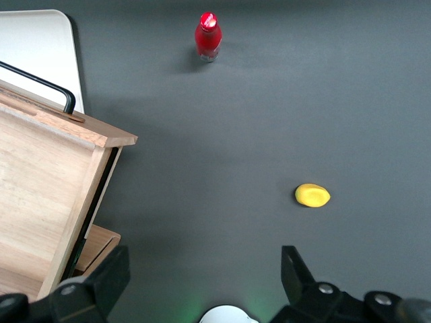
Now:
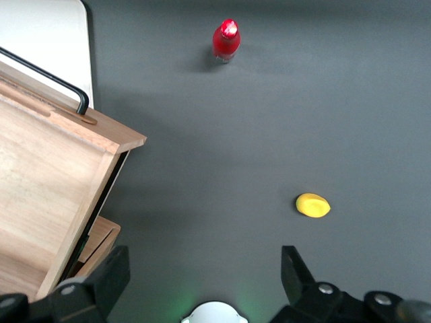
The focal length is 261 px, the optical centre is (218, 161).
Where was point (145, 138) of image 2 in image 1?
[136, 137]
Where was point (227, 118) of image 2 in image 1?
[218, 115]
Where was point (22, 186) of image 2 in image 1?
[15, 194]
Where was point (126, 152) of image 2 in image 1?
[117, 149]
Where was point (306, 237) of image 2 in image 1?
[309, 229]
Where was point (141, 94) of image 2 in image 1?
[131, 99]
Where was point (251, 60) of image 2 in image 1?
[236, 57]
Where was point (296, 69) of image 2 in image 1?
[281, 61]
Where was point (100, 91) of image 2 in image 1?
[90, 100]
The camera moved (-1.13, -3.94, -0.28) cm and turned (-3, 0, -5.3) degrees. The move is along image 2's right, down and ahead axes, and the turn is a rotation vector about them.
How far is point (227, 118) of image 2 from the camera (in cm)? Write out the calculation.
Same point in image 1: (218, 115)
Lens distortion: small
Without the rotation = (218, 115) rotated by (3, 0, 5.3) degrees = (223, 101)
Parallax in y = 101 - 118 = -17 px
Pixels from centre = 101 - 161 = -60 px
Depth = (focal length * move down - pixels from centre * move ahead) / parallax = (261 * (-3.94) - (-60) * (-0.28)) / (-17) = (-1028.34 - 16.8) / (-17) = -1045.14 / (-17) = 61.5 cm
